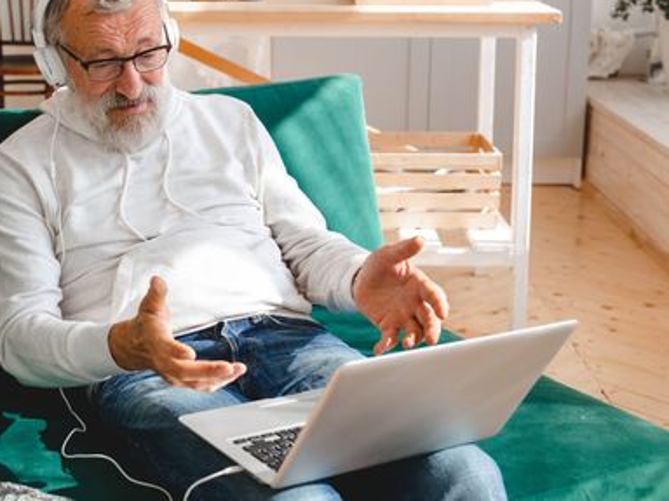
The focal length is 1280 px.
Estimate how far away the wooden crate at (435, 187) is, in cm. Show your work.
Endpoints: (374, 177), (502, 177)
Physical size ≈ 34.6 cm
Size in pixels = 502 - 374 = 128 px
Distance from the camera = focal length · physical size / size in pixels = 1280 · 34.6 / 128 = 346.0 cm
